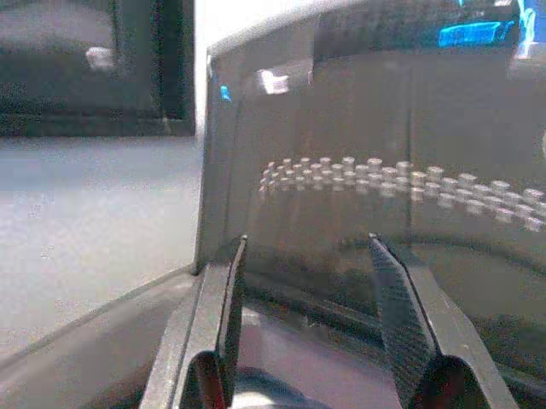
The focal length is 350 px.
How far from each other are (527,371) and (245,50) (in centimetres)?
37.7

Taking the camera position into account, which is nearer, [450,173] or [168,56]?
[450,173]

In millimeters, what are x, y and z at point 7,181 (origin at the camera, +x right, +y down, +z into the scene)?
(-317, -22, 410)

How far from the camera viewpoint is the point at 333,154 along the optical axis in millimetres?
313

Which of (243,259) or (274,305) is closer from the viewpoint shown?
(243,259)

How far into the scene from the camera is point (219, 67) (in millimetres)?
400

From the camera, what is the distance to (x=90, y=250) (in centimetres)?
50.6

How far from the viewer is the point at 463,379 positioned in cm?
6.6

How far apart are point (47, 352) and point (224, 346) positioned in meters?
0.31

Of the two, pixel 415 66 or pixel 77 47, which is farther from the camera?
pixel 77 47

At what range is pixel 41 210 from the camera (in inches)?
17.51

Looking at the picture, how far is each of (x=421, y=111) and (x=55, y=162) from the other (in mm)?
440

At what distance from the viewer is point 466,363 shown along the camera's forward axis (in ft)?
0.21

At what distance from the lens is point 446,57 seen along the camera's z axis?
25.1 centimetres

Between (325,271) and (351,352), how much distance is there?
0.08 metres

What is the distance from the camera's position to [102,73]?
0.53m

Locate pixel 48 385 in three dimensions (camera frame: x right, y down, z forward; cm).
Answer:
(-19.3, 15.9, 29.5)

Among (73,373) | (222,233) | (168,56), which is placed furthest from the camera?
(168,56)

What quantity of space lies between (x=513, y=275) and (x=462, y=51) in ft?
0.54

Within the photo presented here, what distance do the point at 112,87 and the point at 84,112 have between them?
0.07m

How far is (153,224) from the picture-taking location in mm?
597

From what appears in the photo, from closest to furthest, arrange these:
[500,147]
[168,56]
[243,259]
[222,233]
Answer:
1. [243,259]
2. [500,147]
3. [222,233]
4. [168,56]

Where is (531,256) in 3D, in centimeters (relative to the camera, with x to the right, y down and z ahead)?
(17.8, 3.9, 23.7)
